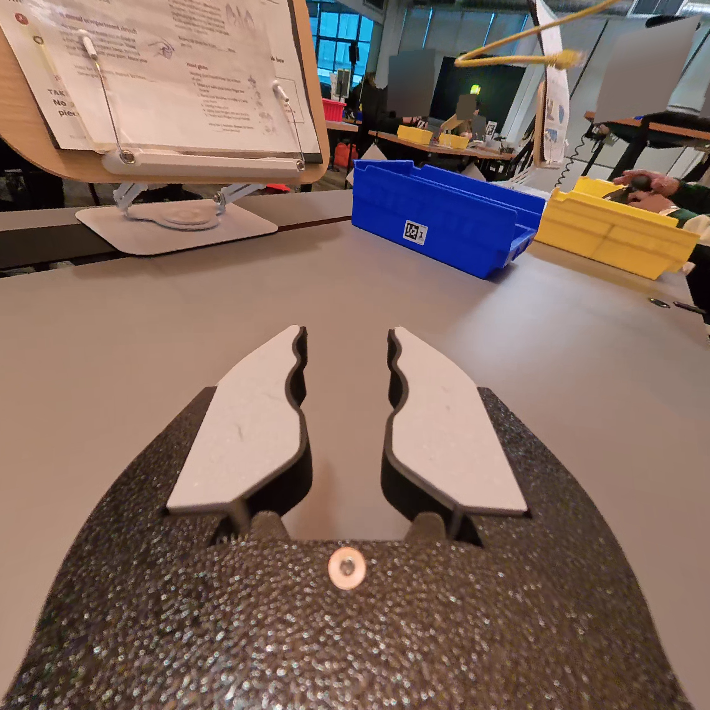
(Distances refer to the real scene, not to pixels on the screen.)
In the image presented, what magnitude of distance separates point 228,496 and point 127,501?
2.0 centimetres

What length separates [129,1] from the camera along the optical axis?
0.267m

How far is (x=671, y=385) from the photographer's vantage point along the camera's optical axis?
1.128 feet

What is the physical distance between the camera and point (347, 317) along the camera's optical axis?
331mm

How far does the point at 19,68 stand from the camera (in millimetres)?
227

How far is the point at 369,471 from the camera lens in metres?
0.196

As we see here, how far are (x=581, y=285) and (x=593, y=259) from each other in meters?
0.236

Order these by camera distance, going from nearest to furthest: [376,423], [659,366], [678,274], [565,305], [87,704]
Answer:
[87,704], [376,423], [659,366], [565,305], [678,274]

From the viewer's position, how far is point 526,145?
13.209 ft

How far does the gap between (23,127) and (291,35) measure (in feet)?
1.031

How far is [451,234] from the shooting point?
0.491 metres

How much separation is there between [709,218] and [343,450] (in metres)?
1.120

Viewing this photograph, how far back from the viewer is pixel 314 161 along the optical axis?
0.417m

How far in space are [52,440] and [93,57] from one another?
300 millimetres

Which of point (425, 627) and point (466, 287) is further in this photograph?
point (466, 287)

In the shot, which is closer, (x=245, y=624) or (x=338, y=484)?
(x=245, y=624)

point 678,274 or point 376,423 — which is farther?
point 678,274

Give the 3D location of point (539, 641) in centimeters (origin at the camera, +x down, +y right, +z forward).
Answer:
(3.9, 2.5, 4.2)

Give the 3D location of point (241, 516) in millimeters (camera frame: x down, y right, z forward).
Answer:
(33, -23, 62)

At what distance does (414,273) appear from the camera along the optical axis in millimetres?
457

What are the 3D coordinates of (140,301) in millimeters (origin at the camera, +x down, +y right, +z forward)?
(-50, -201, 285)

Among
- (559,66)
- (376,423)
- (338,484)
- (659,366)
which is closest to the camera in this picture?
(338,484)

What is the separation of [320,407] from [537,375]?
0.736 ft
